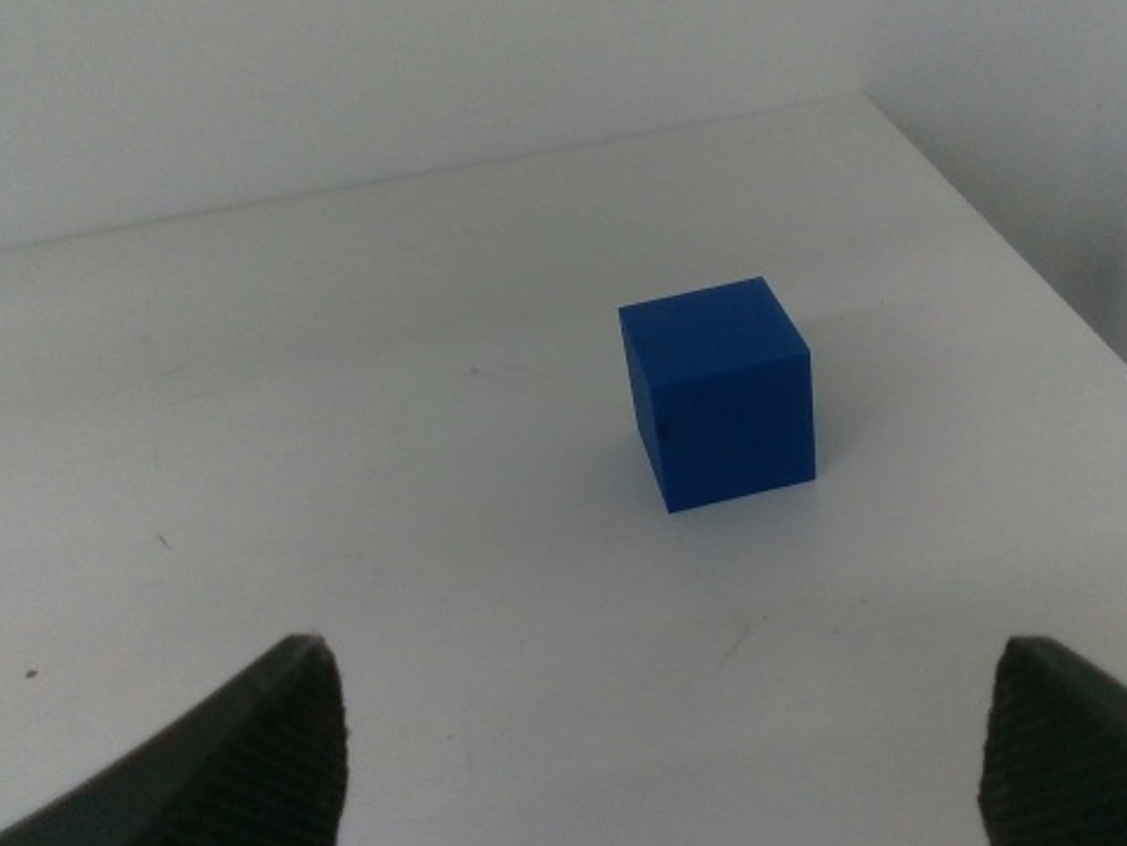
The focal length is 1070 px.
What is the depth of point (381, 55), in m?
0.58
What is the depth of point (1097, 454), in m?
0.34
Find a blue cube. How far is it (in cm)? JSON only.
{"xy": [719, 393], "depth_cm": 32.2}
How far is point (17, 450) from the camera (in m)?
0.44
